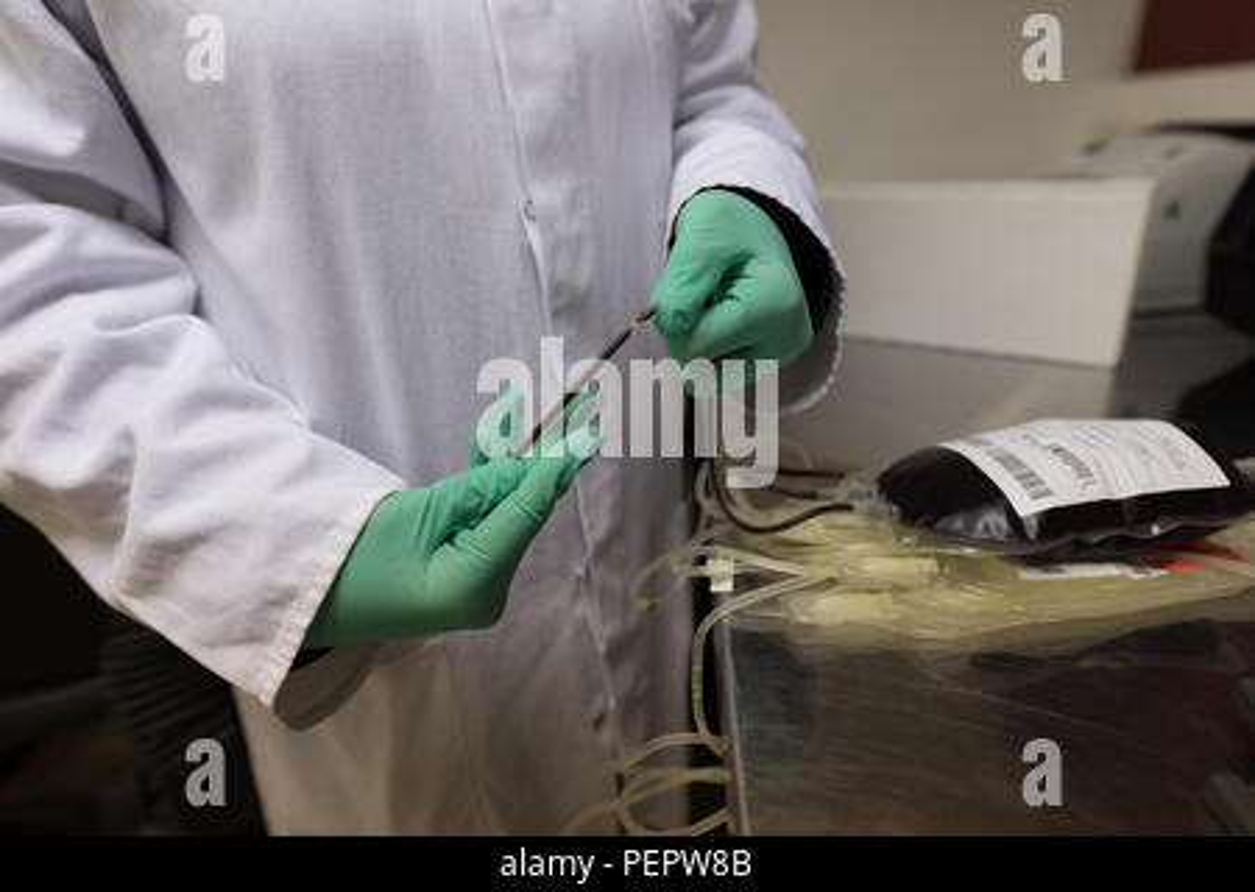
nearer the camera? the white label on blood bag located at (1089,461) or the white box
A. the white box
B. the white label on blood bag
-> B.
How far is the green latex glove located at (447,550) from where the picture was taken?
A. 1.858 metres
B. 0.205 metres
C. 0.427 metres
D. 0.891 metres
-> C.
